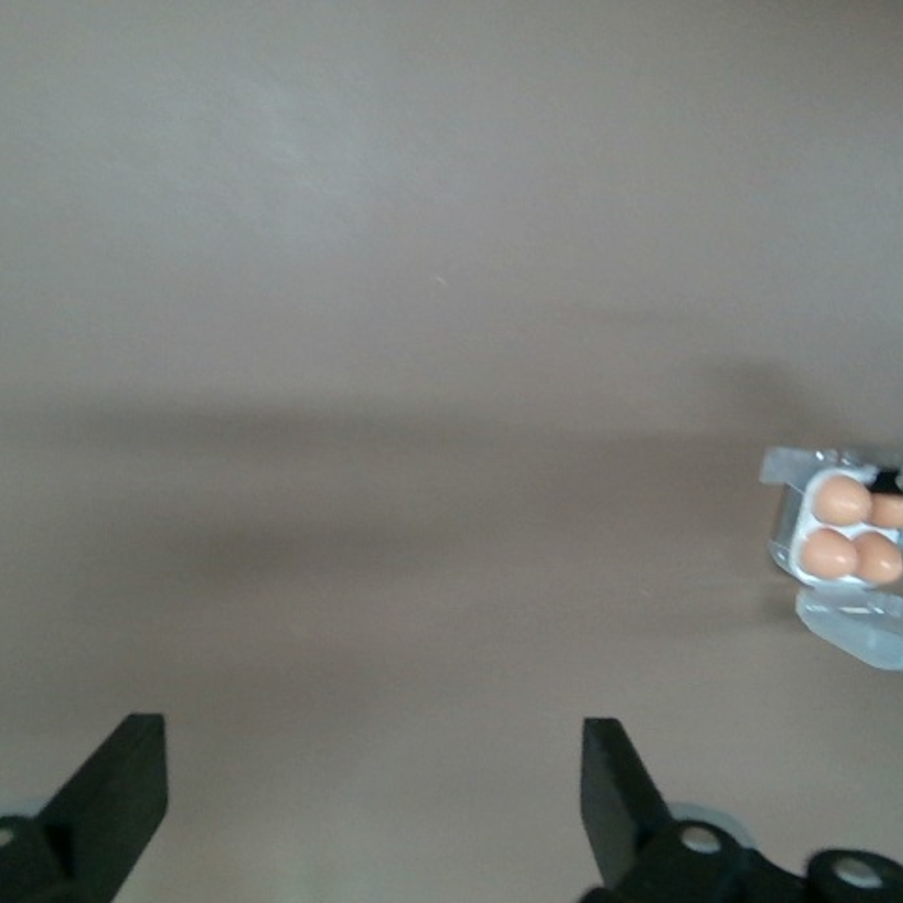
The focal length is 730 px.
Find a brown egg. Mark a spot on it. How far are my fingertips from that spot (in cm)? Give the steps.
Where the fingertips would meet: pixel (375, 735), depth: about 16.4 cm
Brown egg: pixel (826, 554), depth: about 57.7 cm
Forward = object depth - fingertip depth = 57.7 - 16.4 = 41.3 cm
Right of the fingertips: about 33.3 cm
Down from the fingertips: about 1.3 cm
Straight-line distance = sqrt(forward^2 + right^2 + down^2) = sqrt(41.3^2 + 33.3^2 + 1.3^2) = 53.1 cm
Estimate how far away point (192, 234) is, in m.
0.470
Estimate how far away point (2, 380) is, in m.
0.470
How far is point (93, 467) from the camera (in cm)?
49.5
